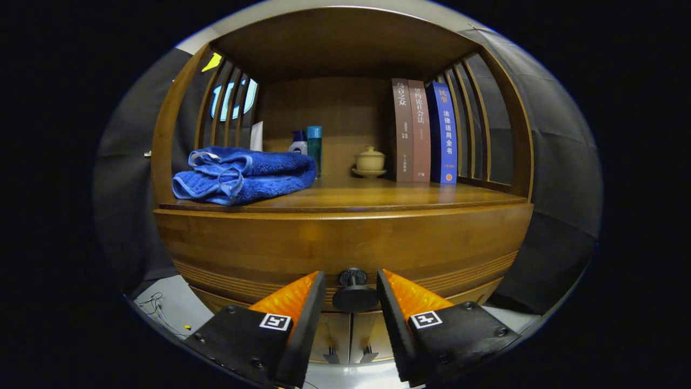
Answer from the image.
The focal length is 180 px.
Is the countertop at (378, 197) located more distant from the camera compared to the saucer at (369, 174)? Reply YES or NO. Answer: NO
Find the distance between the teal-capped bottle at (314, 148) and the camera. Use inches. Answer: Roughly 15.7in
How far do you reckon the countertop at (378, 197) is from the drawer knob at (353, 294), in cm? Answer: Roughly 12.3cm
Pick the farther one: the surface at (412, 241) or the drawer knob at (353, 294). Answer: The surface at (412, 241)
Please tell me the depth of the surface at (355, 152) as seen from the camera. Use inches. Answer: Roughly 18.9in
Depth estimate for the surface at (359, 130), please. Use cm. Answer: Roughly 46.5cm
